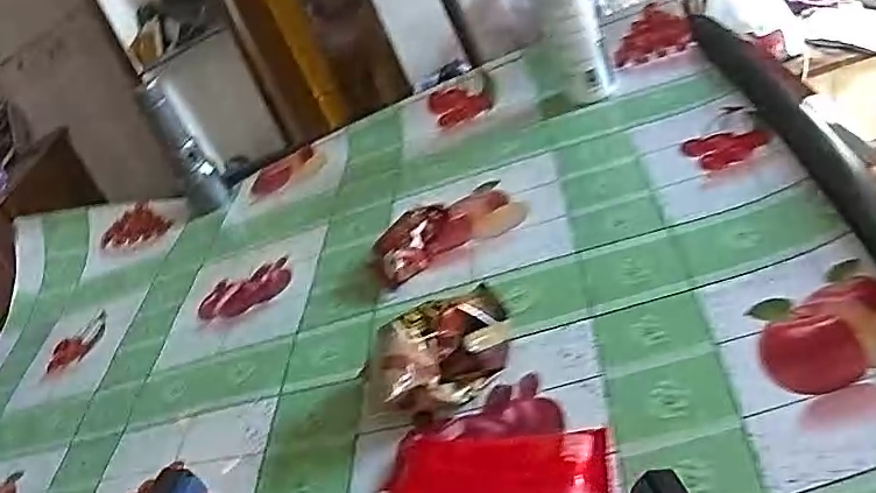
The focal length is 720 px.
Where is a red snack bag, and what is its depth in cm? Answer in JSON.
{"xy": [428, 236], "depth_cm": 48.2}
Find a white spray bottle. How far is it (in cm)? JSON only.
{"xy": [562, 14], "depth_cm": 54.3}
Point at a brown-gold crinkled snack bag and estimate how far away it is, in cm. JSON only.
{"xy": [445, 358], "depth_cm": 36.8}
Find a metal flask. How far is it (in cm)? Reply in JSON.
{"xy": [183, 142], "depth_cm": 70.6}
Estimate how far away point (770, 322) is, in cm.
32.8
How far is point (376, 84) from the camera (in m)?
1.25
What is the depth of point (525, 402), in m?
0.36
